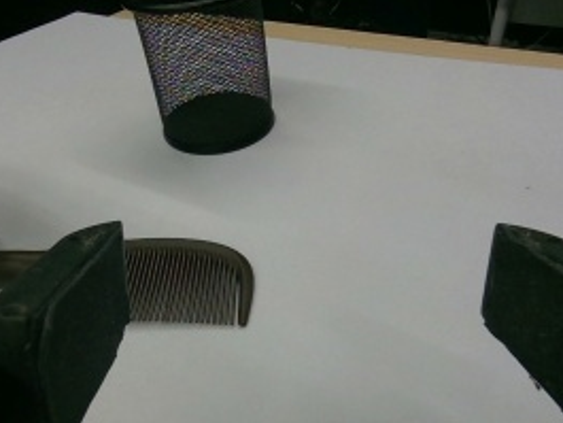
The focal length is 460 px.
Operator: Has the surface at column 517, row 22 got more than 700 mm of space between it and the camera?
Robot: yes
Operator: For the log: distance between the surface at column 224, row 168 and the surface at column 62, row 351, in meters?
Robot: 0.242
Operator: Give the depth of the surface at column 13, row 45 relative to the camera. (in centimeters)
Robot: 52.7
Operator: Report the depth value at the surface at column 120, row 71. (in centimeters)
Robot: 44.5
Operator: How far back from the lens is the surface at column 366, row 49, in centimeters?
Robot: 43.2
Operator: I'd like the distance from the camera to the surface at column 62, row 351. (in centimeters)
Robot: 6.6
